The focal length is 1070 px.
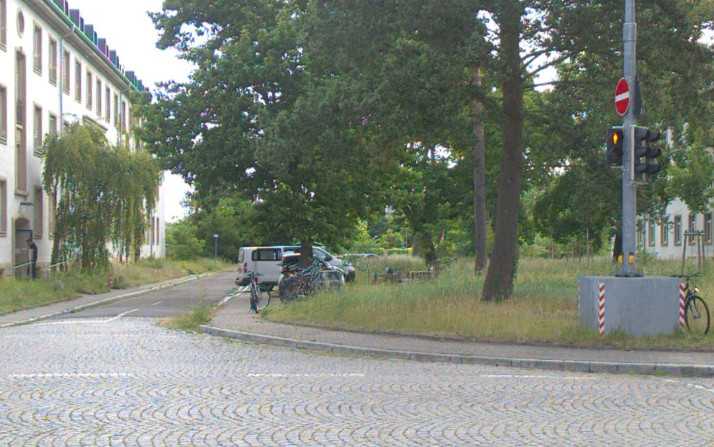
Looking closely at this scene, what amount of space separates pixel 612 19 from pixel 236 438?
545 inches

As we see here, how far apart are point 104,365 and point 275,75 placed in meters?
20.4

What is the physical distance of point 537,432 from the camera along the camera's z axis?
9034 millimetres

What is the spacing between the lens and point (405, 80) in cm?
2120

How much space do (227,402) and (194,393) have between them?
77cm

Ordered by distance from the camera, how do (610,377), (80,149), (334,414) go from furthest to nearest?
(80,149)
(610,377)
(334,414)

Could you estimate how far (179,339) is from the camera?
66.6ft

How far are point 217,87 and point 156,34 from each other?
408 cm

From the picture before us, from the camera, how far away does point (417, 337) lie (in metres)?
19.0

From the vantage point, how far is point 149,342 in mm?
19092

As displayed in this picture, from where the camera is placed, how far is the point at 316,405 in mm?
10652

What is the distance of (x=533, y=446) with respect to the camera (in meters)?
8.56

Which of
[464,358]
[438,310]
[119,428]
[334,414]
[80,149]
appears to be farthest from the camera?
[80,149]

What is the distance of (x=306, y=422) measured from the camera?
9.61 m

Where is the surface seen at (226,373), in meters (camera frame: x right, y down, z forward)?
(-1.68, 1.84, 13.69)

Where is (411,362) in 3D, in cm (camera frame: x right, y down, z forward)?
(82, 199, 1598)

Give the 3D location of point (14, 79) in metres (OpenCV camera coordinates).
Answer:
(-13.99, -5.58, 44.01)

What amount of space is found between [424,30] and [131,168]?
2481 cm

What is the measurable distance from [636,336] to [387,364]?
446 cm

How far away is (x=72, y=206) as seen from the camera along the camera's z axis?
47326 mm

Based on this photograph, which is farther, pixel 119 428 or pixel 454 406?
pixel 454 406

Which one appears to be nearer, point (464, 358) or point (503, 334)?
point (464, 358)

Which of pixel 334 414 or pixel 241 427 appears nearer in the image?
pixel 241 427
